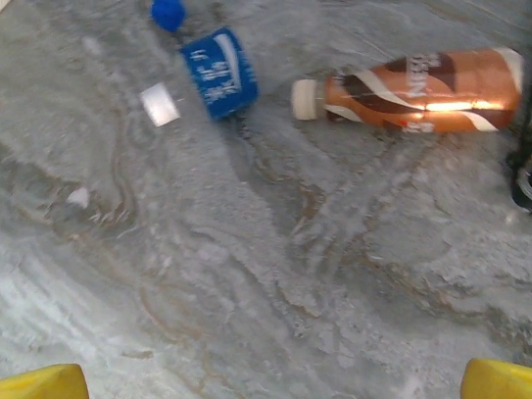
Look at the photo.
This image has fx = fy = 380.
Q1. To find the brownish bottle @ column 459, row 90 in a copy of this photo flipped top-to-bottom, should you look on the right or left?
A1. right

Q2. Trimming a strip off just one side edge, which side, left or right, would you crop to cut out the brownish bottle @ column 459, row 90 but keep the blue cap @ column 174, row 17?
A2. right

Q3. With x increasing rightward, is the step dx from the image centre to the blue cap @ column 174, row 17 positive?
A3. no

